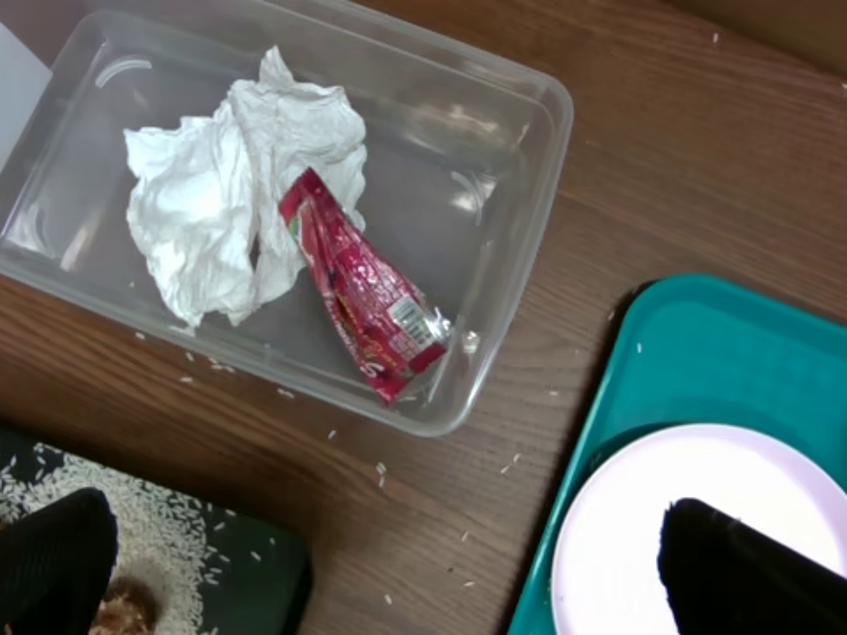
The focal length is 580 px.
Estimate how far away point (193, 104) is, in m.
0.39
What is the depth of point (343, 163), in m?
0.36
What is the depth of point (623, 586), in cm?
33.6
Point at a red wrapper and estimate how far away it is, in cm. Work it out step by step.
Location: (390, 328)
Endpoints: (281, 201), (422, 370)
Apparent span = sqrt((422 - 281)^2 + (370 - 201)^2) = 220 px
Physical span: about 13.1 cm
Depth = focal length * physical span / apparent span = 580 * 13.1 / 220 = 34.5 cm
